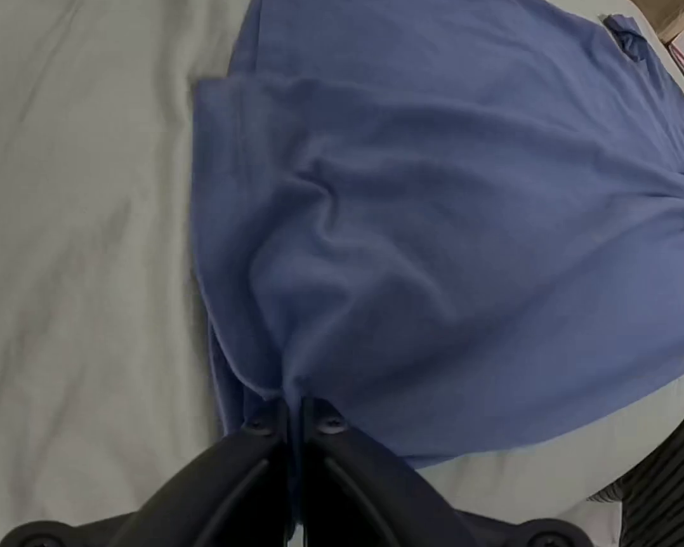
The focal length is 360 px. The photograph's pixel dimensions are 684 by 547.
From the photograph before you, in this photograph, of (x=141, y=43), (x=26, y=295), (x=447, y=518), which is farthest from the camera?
(x=141, y=43)

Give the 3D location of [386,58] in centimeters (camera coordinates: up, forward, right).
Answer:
(11.2, 16.7, 2.6)

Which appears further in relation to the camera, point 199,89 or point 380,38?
point 380,38

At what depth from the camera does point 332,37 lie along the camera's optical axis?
163 millimetres

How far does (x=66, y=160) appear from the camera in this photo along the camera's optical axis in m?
0.122

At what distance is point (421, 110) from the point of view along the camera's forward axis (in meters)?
0.159

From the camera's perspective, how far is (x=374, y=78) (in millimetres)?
162

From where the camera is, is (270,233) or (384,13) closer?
(270,233)

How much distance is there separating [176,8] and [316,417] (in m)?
0.205

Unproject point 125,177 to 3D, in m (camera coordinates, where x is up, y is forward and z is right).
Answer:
(0.041, 0.131, -0.091)

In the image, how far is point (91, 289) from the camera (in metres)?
0.126

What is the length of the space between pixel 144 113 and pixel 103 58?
0.044 meters

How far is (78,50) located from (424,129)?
17.9 cm

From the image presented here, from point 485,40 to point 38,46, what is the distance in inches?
10.31

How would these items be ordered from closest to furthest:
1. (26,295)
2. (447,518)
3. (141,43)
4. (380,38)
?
1. (447,518)
2. (26,295)
3. (141,43)
4. (380,38)

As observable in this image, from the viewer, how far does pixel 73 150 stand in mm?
123

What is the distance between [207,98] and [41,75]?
0.301 feet

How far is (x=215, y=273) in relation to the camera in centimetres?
12.8

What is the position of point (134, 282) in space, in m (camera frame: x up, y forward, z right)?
(-0.004, 0.131, -0.085)

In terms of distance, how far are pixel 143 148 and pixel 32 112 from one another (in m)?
0.064

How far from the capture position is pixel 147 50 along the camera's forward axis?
13.8cm

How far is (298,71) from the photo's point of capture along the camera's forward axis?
0.505 feet
